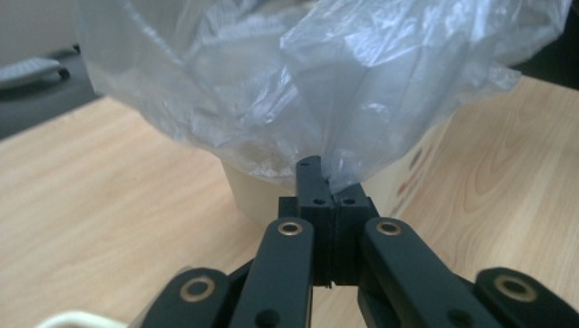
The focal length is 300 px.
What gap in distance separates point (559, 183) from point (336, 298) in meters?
0.258

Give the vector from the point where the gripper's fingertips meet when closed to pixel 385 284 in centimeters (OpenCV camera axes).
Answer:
(1.0, 1.8, -5.2)

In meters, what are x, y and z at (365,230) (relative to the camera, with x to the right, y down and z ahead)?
(0.019, 0.017, 0.074)

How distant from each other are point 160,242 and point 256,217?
8.8 cm

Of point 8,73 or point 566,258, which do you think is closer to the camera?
point 566,258

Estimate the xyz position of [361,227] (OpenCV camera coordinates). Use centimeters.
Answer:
(1.9, 1.7, 8.2)

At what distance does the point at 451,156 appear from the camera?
327mm

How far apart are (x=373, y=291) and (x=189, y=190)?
263 millimetres

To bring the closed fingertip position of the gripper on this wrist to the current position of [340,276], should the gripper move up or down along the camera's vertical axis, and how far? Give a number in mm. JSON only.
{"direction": "down", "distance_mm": 24}

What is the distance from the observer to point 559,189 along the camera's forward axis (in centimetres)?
29.0

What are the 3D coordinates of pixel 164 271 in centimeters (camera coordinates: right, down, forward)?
(-10.4, 8.9, 24.4)

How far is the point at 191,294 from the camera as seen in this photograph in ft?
0.185

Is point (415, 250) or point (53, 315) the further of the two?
point (53, 315)

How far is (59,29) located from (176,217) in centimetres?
133.9

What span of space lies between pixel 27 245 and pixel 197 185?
15.4 cm

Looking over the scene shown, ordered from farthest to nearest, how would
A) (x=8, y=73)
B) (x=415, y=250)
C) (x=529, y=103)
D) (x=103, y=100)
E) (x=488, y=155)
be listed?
(x=8, y=73)
(x=103, y=100)
(x=529, y=103)
(x=488, y=155)
(x=415, y=250)

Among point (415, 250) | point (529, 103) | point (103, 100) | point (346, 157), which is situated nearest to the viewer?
point (415, 250)

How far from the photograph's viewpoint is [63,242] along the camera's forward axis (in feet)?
0.869

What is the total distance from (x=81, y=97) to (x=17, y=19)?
1.578ft

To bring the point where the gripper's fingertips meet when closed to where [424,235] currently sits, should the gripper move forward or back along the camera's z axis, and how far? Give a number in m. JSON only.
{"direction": "forward", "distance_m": 0.146}

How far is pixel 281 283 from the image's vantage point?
5.5 centimetres

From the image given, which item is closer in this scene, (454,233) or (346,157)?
(346,157)

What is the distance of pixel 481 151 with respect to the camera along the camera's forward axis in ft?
1.085

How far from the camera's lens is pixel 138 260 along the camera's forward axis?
25.1 centimetres

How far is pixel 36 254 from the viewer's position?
0.257m

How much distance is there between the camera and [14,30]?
42.68 inches

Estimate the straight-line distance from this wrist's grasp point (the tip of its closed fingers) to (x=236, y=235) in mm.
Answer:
172
